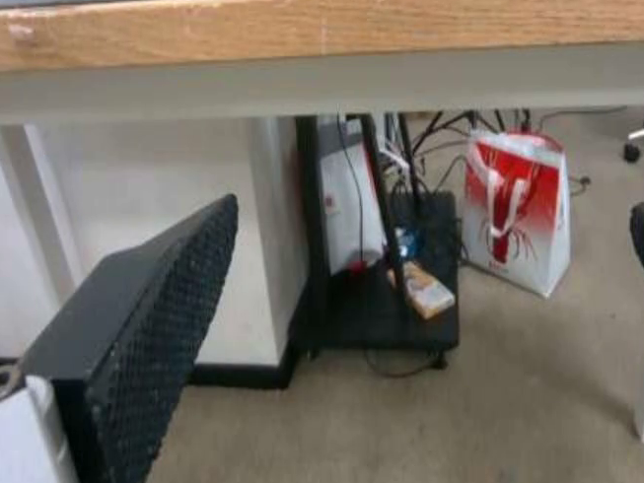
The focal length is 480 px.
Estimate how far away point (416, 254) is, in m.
1.43
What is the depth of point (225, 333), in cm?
114.9
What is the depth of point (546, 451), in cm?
100.5
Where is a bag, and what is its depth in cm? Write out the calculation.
Position in the image: (517, 228)
Opposite edges: (464, 213), (568, 216)
Size in pixels = √((568 - 464)² + (216 - 213)²) = 104 px
Real size ≈ 30.7 cm
Distance from the camera = focal length · real size / size in pixels = 480 · 30.7 / 104 = 141.7 cm
